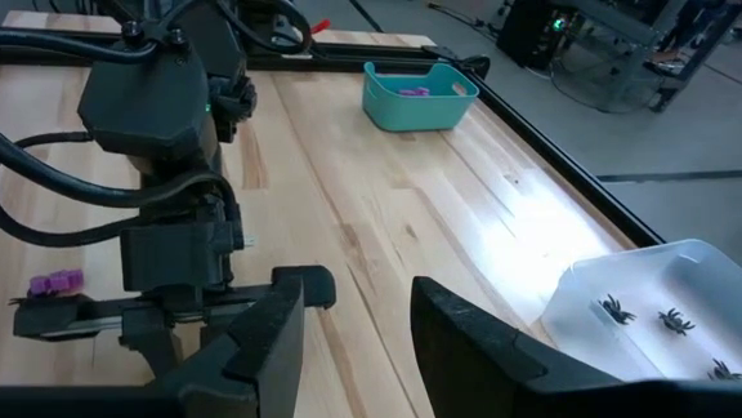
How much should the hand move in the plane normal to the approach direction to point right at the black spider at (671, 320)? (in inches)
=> Right: 12.7 inches / down: 6.5 inches
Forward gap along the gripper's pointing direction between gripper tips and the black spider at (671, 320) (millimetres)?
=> About 247 millimetres
